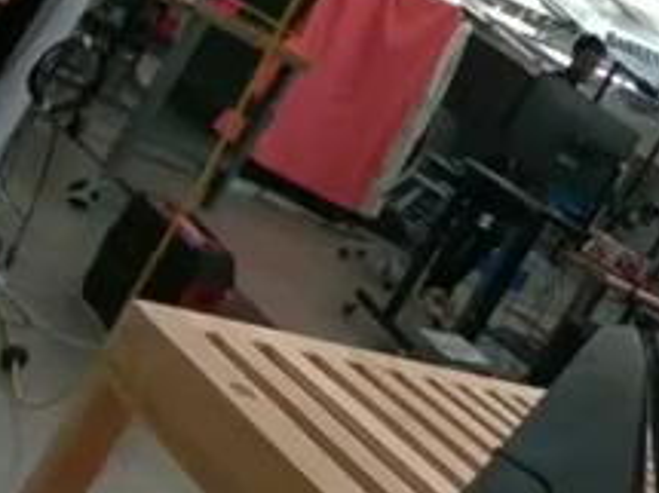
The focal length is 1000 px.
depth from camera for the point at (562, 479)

Looks like 7 centimeters.

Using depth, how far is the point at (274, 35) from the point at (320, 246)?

About 146 centimeters.

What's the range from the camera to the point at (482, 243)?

Maybe 519 centimeters.

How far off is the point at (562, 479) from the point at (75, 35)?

The distance is about 362 centimeters.

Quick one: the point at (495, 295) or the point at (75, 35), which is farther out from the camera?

The more distant is the point at (495, 295).

